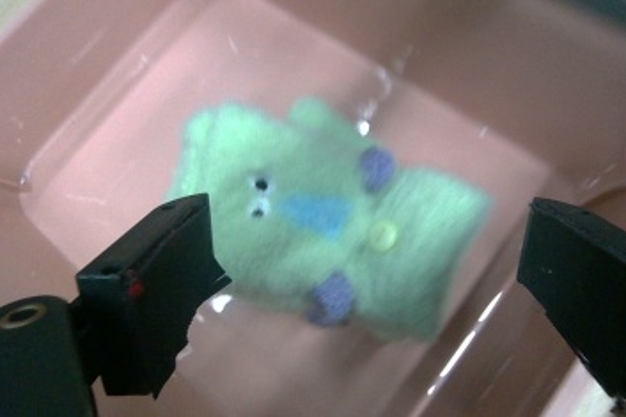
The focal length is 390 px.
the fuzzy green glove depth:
0.136 meters.
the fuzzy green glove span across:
0.103 meters.
